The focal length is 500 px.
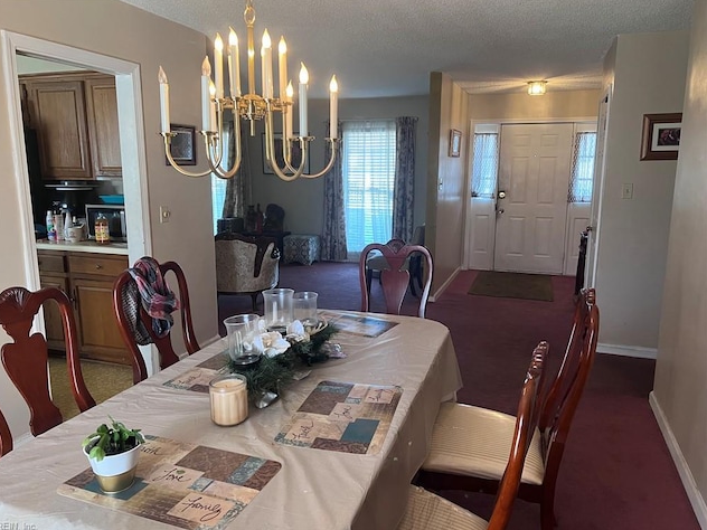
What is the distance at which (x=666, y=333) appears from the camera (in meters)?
2.74

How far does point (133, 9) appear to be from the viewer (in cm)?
300

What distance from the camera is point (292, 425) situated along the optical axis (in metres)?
1.37

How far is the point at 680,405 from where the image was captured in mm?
2417

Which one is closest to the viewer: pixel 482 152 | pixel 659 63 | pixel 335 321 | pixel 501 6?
pixel 335 321

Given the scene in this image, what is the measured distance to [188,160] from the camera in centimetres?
359

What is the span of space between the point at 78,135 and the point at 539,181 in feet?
17.6

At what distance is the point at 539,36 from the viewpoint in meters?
3.65

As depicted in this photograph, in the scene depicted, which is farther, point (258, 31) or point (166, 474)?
point (258, 31)

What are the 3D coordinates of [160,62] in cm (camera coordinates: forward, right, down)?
(326, -125, -132)

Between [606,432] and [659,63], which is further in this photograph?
[659,63]

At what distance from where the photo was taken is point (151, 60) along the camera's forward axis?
3.18 m

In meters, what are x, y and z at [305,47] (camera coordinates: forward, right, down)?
(4.00, -0.38, -1.73)

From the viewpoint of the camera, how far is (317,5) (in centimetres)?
296

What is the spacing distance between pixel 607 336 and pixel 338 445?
3345 millimetres

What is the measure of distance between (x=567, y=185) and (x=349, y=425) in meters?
6.06

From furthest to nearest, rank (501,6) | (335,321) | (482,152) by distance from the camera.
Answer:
(482,152)
(501,6)
(335,321)

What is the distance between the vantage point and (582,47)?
4001 mm

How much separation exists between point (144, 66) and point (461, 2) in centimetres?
196

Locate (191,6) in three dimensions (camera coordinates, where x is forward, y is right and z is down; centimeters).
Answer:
(302, -97, -155)

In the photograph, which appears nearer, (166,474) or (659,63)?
(166,474)

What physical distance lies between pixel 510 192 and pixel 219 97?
5.75m

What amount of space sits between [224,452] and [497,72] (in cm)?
481
